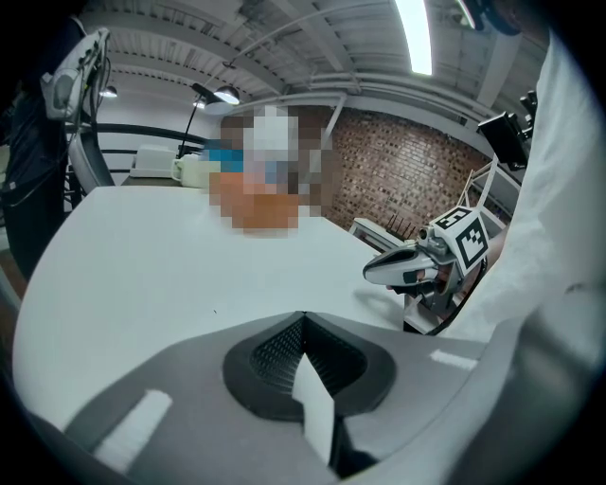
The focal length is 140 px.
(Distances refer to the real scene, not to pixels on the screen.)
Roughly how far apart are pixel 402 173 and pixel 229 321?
2296 millimetres

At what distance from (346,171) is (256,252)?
7.542 ft

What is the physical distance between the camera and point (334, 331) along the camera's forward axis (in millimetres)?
76

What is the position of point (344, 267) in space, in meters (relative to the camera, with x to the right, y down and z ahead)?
(0.093, 0.054, 0.306)

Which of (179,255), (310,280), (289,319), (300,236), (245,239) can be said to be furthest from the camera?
(300,236)

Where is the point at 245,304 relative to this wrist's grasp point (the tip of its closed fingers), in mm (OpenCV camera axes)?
(-68, 12, 30)

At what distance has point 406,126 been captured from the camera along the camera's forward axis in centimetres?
141.3

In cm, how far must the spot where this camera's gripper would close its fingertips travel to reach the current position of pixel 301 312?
1.1

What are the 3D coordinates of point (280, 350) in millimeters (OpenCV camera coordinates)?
(-13, 64, 73)

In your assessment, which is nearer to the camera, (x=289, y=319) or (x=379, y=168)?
(x=289, y=319)

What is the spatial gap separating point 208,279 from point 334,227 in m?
0.513

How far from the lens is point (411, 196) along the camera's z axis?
1579 mm

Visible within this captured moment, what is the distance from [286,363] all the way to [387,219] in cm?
214.9

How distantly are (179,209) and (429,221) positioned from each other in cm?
227.8

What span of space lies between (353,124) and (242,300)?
2.768m

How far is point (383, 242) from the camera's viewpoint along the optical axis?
1.226 metres

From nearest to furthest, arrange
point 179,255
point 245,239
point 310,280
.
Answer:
point 179,255, point 310,280, point 245,239

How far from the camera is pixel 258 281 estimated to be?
17.5 centimetres

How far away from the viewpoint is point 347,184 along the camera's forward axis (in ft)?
6.837

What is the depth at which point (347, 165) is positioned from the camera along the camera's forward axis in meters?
2.031

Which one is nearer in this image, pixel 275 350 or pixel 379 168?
pixel 275 350

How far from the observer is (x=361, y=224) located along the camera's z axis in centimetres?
131.4

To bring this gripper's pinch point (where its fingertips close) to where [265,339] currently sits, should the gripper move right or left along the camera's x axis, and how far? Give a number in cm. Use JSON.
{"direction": "left", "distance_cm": 2.7}

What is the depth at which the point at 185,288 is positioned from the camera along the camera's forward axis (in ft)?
0.394

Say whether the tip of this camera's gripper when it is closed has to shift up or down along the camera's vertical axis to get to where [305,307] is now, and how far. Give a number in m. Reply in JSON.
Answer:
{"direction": "down", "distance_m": 0.026}

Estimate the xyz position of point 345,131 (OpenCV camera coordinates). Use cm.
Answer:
(70.6, -184.6, 194.8)
